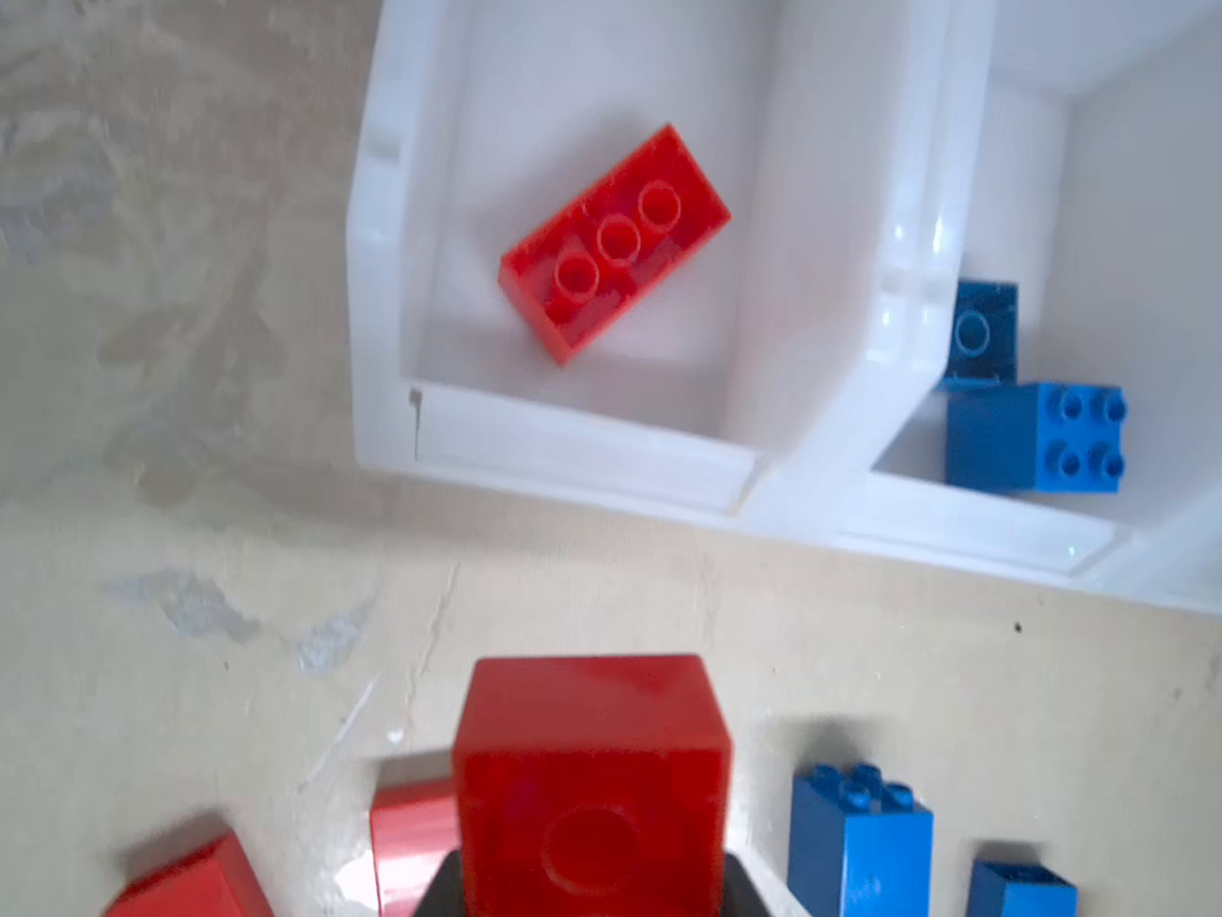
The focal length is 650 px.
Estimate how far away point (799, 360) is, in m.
0.174
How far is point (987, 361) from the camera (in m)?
0.219
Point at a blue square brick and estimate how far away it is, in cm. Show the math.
Location: (856, 821)
Opposite edges: (789, 852), (930, 859)
Apparent size = √((930 − 789)² + (859 − 852)²) = 141 px
Actual size ≈ 4.4 cm
Distance = focal length × actual size / apparent size = 650 × 4.4 / 141 = 20.3 cm
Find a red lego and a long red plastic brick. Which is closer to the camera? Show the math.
Red lego: at (596, 257), depth ≈ 18.9 cm
Long red plastic brick: at (590, 751), depth ≈ 6.9 cm
Compare the depths: 6.9 < 18.9
Closer: long red plastic brick
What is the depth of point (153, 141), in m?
0.187
